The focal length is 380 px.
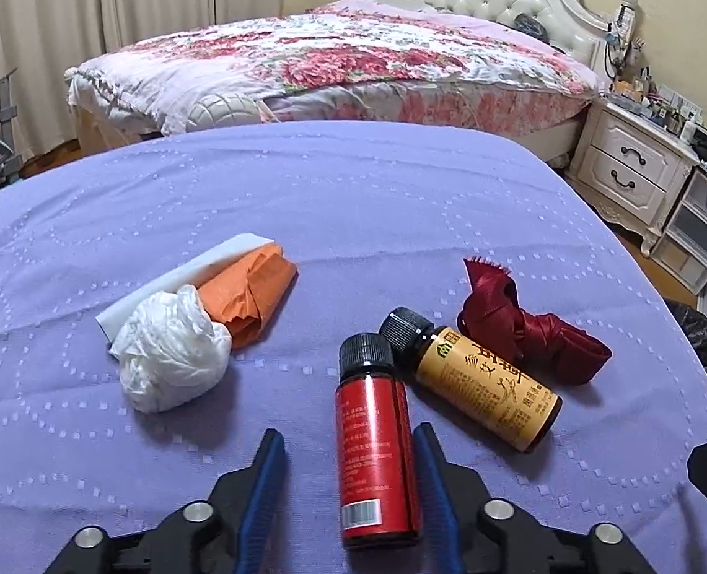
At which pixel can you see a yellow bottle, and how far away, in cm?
(484, 387), 11.7 cm

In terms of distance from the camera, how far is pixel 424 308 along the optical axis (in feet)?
0.552

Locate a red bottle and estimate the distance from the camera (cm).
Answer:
[372, 454], 9.8 cm

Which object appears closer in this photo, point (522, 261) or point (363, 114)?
point (522, 261)

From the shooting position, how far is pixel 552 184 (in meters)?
0.280

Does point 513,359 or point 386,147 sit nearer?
point 513,359

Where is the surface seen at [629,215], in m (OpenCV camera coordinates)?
(1.241, -0.375, 1.374)

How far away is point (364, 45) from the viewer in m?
0.671

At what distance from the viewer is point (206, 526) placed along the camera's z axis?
0.208 ft

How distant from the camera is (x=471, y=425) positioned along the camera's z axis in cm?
12.7

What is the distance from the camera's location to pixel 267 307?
0.501 feet

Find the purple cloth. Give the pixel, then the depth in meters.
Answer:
(342, 195), 0.233 meters

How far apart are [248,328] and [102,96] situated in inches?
36.73

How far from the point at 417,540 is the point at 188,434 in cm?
8.5

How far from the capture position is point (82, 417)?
0.383 feet

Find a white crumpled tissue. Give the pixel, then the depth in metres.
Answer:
(174, 355), 0.105 metres

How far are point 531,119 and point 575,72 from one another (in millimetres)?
477

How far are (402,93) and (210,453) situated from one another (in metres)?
0.646

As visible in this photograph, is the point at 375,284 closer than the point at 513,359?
No

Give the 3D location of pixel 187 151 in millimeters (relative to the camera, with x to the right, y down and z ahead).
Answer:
(-135, -117, 280)

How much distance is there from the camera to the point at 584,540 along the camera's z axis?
0.058 metres
